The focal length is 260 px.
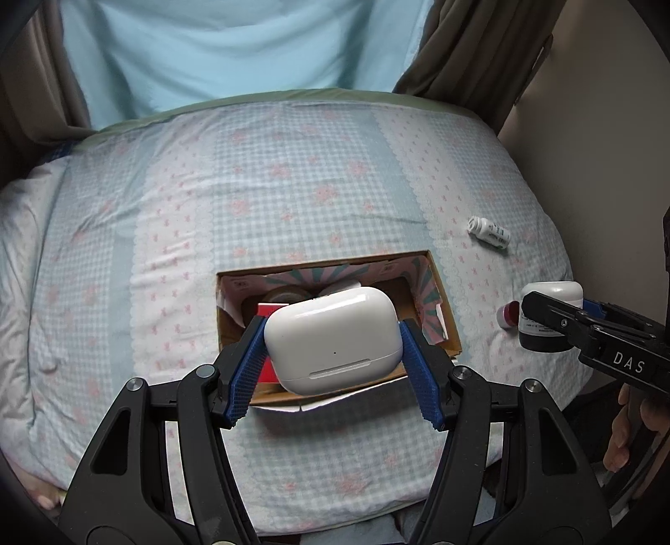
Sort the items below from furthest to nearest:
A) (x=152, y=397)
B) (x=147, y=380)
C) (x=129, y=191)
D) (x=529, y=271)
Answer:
(x=529, y=271) > (x=129, y=191) > (x=147, y=380) > (x=152, y=397)

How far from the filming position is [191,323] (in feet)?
1.203

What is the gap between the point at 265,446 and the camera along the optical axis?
30.5 centimetres

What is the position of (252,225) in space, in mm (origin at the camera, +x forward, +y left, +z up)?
(456, 151, 58)

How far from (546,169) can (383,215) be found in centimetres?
78.1

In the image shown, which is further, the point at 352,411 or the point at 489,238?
the point at 489,238

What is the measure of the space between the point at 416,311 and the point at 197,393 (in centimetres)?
42.0

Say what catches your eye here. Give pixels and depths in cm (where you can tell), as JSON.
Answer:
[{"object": "wall", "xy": [607, 147]}, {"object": "open cardboard box", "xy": [444, 319], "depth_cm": 34.9}]

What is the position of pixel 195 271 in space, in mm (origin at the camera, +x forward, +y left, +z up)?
(404, 243, -26)

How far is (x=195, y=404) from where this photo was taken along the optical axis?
0.184ft

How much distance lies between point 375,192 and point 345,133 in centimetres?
19.2

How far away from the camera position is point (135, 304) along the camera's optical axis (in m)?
0.357

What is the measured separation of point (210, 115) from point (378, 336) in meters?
0.706

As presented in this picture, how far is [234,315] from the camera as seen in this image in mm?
340

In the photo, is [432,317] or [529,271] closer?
[432,317]

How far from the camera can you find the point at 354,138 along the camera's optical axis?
589 millimetres

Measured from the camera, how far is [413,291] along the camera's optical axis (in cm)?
43.5

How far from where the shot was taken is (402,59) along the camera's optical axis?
2.566 feet
